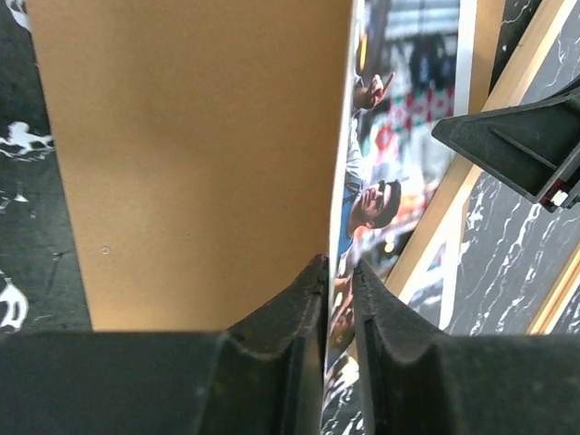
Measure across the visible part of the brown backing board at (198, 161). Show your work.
Real size ≈ 15.4 cm
Edge pixels: (59, 161), (334, 161)
Size in the image = 334 - 59 = 275 px
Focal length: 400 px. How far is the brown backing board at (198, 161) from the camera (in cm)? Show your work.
Distance from the camera = focal length * real size / size in the image = 400 * 15.4 / 275 = 22.4 cm
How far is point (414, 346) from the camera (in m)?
0.070
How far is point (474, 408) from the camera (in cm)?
3.0
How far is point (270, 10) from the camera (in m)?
0.216
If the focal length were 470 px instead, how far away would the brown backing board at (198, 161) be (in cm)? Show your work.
Distance from the camera = focal length * real size / size in the image = 470 * 15.4 / 275 = 26.3 cm
